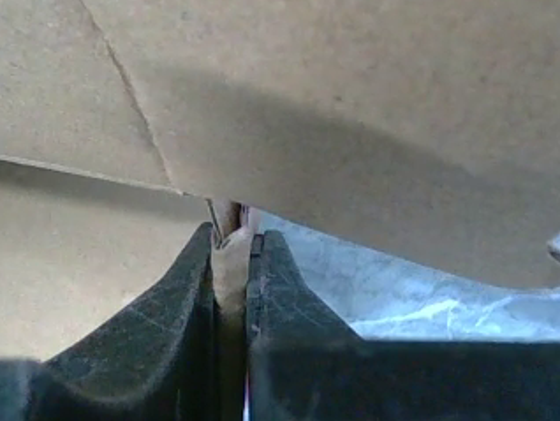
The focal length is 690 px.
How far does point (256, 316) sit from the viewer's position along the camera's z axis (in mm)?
94

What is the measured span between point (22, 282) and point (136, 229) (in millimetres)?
34

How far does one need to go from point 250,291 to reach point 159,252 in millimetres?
65

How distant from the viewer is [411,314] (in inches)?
7.49

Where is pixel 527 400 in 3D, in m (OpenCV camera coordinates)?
(0.013, 0.010, 0.037)

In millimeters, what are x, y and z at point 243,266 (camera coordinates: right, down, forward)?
(-6, 9, 117)

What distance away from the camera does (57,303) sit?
0.574ft

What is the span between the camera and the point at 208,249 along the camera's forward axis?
124mm

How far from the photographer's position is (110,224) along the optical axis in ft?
0.539

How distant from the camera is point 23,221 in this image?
0.544 ft

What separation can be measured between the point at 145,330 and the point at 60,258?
8.9 cm

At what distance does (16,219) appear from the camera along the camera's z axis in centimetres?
16.6

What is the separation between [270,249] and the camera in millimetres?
129

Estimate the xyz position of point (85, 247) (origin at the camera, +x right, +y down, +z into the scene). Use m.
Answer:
(-0.047, 0.009, 0.167)

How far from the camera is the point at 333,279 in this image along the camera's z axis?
0.619ft

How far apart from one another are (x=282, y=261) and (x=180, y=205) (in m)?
0.047
